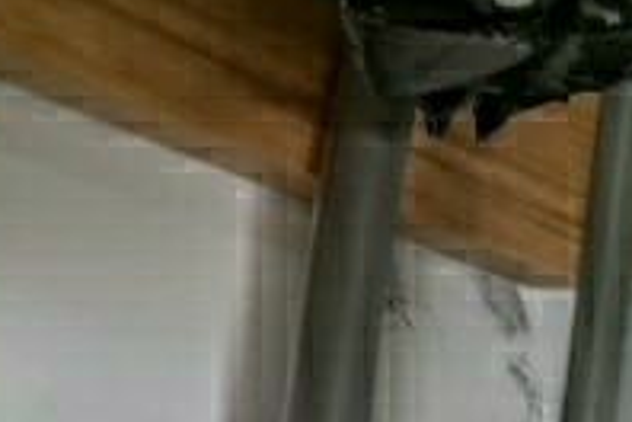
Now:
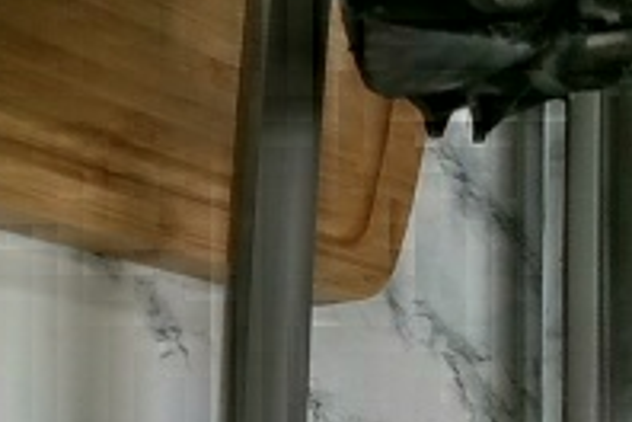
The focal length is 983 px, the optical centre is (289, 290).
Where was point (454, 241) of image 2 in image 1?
out of view
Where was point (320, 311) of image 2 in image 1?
[552, 295]
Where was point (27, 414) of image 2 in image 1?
[262, 377]
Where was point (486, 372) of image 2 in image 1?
out of view
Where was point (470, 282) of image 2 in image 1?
out of view
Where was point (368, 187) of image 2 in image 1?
out of view
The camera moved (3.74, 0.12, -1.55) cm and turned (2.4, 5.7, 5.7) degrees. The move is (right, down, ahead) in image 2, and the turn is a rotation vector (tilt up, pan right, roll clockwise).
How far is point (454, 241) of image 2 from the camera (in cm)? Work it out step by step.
In image 1: out of view, so can't triangulate
Estimated depth ≈ 33.7 cm
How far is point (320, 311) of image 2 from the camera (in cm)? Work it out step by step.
In image 1: (552, 295)
Lens distortion: small
Corrected for the turn = (552, 295) rotated by (-2.4, -5.7, -5.7) degrees = (451, 315)
Parallax in x = 451 - 320 = 131 px
Pixels from centre = 451 - 289 = 162 px
Depth = (focal length * move right - pixels from centre * move ahead) / parallax = (983 * 3.74 - 162 * (-1.55)) / 131 = (3676.42 - (-251.1)) / 131 = 3927.52 / 131 = 30.0 cm
